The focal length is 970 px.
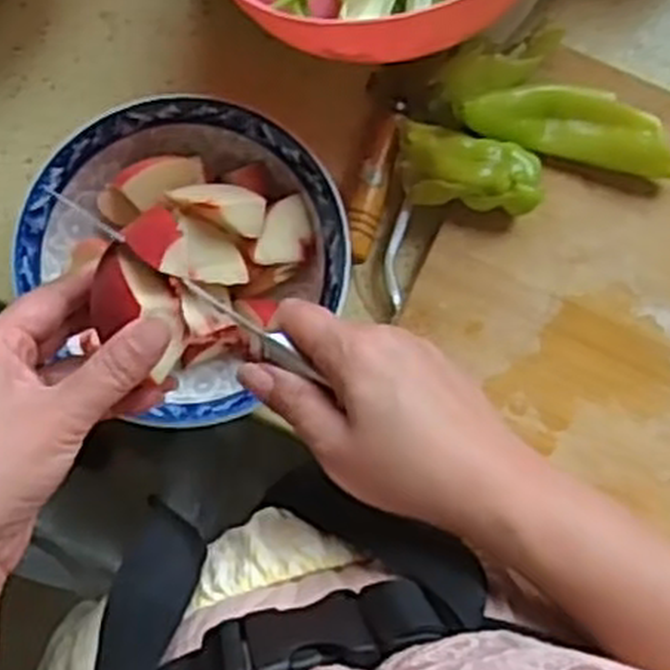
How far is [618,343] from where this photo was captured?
55.2 centimetres

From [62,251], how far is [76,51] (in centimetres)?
13.1

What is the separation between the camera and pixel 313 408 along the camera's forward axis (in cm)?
41.3

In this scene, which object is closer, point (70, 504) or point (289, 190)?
point (289, 190)

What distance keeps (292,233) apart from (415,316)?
8.3 cm

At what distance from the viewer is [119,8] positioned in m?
0.568

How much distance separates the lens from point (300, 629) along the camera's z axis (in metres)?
0.351

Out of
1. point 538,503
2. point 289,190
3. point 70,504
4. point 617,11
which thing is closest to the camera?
point 538,503

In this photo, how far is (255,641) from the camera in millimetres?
348

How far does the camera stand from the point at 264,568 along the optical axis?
1.388 feet

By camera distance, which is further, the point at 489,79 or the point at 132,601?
the point at 489,79

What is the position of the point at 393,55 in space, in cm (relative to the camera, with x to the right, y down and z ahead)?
(2.9, -14.0, 47.9)

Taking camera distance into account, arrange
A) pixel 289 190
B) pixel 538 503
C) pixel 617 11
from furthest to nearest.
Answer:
pixel 617 11 > pixel 289 190 > pixel 538 503

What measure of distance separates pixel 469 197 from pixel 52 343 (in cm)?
24.1

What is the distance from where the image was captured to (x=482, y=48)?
55.1 cm

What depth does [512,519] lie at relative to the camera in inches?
14.31

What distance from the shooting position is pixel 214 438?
59.4 cm

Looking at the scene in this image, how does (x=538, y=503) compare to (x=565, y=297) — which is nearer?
(x=538, y=503)

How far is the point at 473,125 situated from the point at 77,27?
0.803 ft

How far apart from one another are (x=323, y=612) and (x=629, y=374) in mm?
266

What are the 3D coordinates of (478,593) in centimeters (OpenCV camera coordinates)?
(5.2, 9.3, 37.5)

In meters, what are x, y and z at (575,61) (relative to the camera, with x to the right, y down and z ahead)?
(0.139, -0.159, 0.562)

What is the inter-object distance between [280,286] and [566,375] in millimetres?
163
